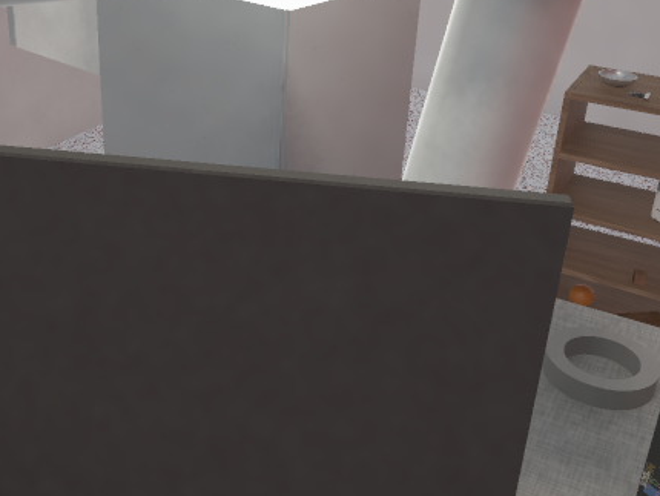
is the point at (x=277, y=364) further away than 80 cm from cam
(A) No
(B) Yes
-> (A) No
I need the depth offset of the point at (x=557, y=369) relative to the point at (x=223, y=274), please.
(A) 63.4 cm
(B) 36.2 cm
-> (A) 63.4 cm
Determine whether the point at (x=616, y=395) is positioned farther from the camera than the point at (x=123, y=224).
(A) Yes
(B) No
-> (A) Yes
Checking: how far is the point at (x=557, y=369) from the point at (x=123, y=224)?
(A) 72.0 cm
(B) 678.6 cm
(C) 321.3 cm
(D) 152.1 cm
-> (A) 72.0 cm
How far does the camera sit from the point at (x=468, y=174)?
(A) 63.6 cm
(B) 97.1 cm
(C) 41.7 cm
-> (A) 63.6 cm
